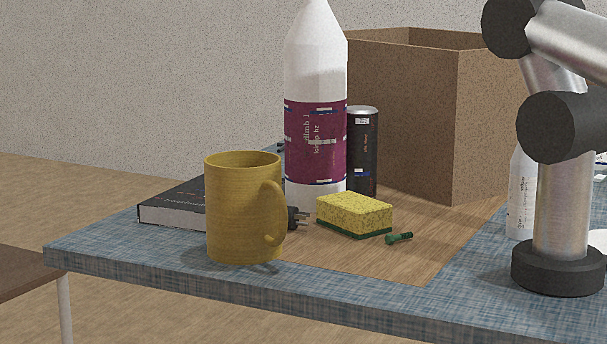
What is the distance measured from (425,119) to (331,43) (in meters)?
0.193

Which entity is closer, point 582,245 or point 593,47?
point 593,47

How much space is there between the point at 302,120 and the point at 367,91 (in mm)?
205

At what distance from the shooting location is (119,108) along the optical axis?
14.743ft

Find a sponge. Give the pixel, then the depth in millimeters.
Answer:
(354, 214), 981 millimeters

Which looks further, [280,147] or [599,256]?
[280,147]

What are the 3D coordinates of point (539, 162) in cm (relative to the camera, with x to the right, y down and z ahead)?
(24.1, -1.0, 80.0)

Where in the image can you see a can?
(361, 150)

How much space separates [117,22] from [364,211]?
366.8cm

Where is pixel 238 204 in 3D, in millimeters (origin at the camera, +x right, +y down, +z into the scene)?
(-73, 37, 884)

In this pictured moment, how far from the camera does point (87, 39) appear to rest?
4.496m

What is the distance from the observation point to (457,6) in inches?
134.16

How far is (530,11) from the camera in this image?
0.782 m

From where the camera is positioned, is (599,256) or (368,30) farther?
(368,30)

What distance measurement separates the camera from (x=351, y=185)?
114.1cm

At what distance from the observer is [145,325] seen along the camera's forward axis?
2611 mm

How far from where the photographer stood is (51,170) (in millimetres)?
4613

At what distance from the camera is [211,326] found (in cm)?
260.5

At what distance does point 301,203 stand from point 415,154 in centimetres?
19.5
